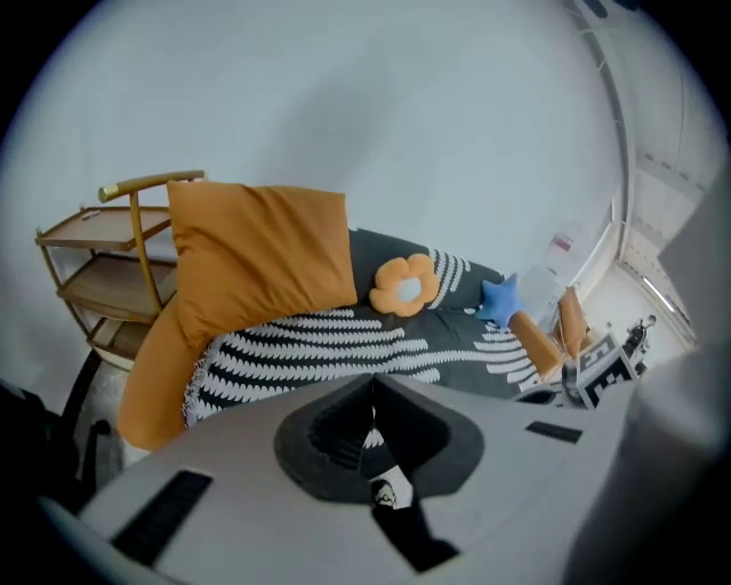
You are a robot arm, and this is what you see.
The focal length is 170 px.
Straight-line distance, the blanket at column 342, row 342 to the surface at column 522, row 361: 100.1 cm.
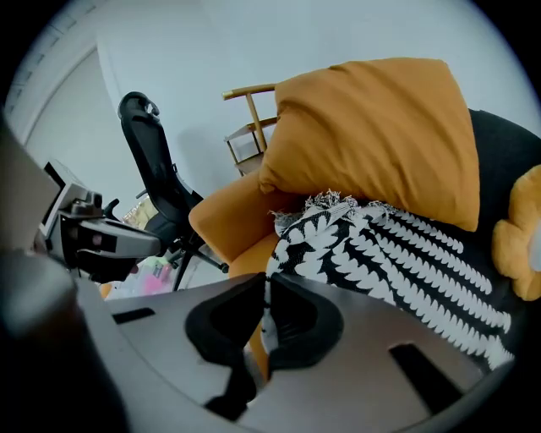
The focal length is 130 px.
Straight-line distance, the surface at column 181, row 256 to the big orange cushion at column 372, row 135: 132.5 cm.
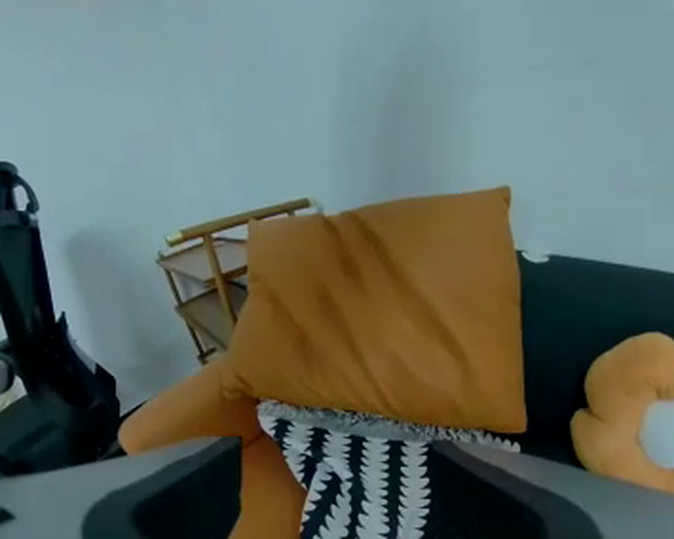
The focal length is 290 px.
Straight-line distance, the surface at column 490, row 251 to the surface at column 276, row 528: 53.7 cm.
